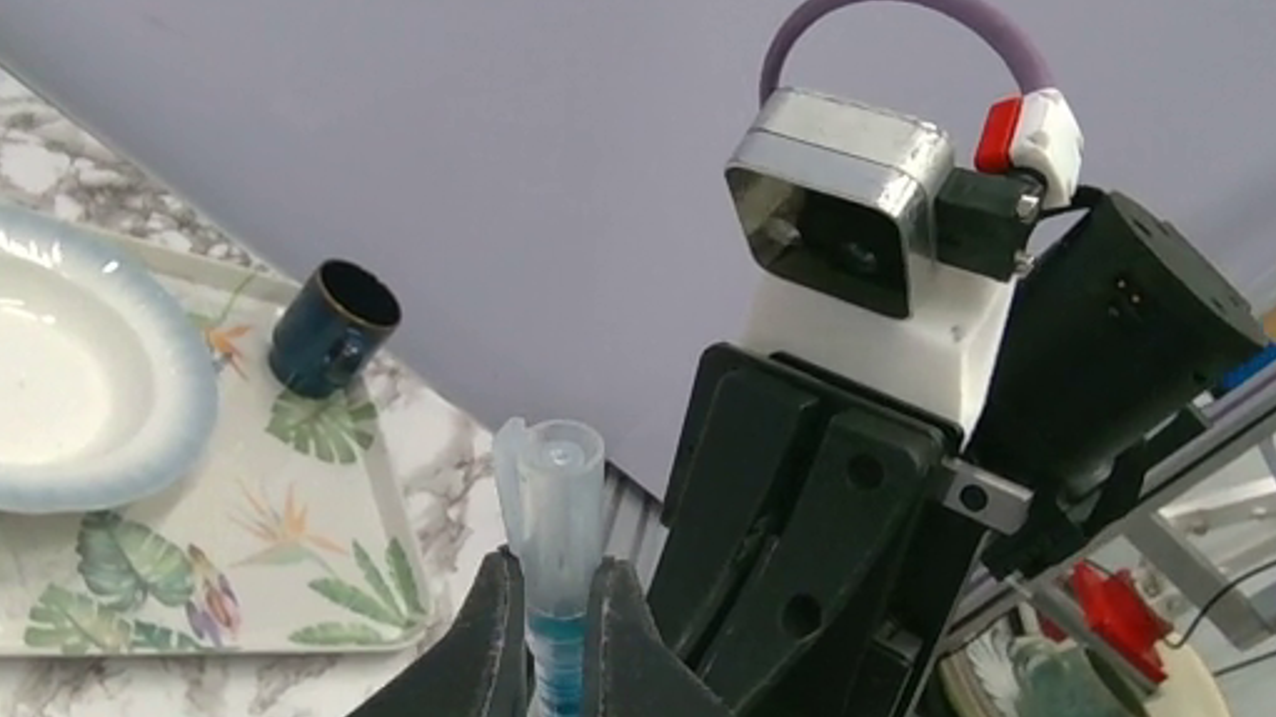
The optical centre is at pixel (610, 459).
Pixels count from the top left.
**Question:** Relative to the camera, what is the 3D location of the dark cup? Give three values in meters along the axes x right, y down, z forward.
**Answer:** -0.180, -0.081, 0.630

